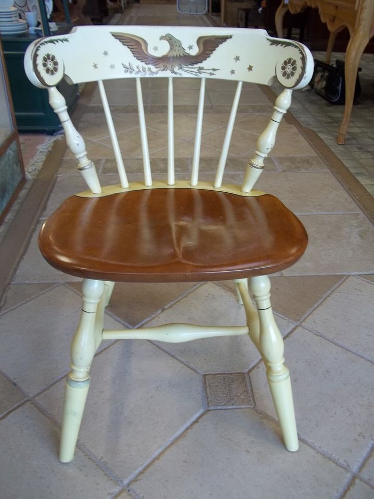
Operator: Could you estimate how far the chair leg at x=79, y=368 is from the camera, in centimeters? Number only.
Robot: 122.8
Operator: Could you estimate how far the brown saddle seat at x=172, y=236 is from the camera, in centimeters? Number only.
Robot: 122.0
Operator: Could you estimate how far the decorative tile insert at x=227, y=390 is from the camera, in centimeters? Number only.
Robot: 143.5
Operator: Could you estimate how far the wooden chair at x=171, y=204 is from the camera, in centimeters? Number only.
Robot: 134.4
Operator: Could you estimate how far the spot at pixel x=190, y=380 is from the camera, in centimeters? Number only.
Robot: 145.9
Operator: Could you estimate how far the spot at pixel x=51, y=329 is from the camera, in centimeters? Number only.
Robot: 158.9
